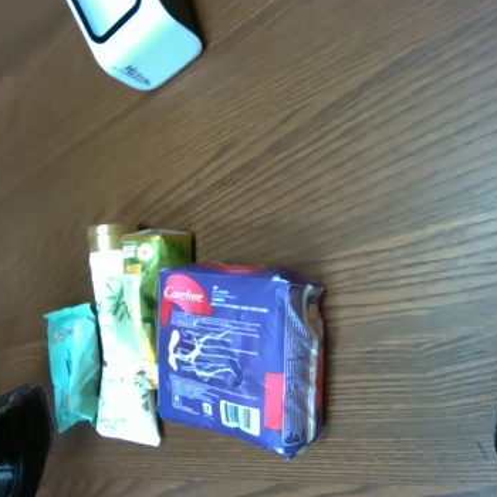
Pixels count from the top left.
the packet located at [239, 311] left or right of hand	left
the packet located at [239, 311] along-axis offset from the gripper tips	7.7 in
the white scanner located at [135, 19] lateral offset from the jaws	left: 4.6 in
gripper advance to level with the white scanner located at [135, 19]	14.0 in
the white scanner located at [135, 19] height off gripper centerline, wrist view	up: 3.1 in
